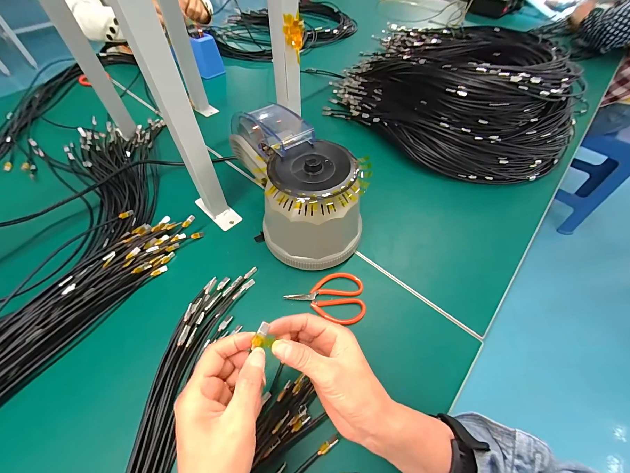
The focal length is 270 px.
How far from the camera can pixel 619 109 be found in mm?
1040

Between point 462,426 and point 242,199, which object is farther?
point 242,199

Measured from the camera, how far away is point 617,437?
5.792 feet

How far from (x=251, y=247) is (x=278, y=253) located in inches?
2.52

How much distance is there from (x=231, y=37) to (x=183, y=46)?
520 millimetres

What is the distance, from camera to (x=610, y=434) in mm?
1792

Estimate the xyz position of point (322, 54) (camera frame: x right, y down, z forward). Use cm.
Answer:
(2.6, -64.2, 94.1)

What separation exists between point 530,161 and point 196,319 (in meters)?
0.666

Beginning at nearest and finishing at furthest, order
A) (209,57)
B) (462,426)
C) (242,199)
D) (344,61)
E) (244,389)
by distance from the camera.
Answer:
(244,389), (462,426), (242,199), (209,57), (344,61)

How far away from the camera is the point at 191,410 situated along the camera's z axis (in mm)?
187

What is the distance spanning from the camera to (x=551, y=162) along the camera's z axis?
58.6cm

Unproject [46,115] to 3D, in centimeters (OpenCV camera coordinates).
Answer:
(-66.1, -29.7, 65.7)

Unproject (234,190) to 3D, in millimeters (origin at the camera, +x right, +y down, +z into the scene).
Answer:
(-157, -90, 519)

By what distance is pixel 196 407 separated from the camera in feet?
0.618

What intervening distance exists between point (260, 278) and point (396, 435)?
266mm

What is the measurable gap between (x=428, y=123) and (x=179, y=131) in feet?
1.558

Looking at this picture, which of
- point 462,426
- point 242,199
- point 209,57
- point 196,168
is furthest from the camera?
point 209,57

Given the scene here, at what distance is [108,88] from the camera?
0.543 m

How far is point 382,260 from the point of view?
43.9 cm

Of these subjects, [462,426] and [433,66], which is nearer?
[462,426]

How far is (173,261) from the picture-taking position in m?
0.431

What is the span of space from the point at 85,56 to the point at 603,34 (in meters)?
1.552

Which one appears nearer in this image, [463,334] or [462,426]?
[462,426]
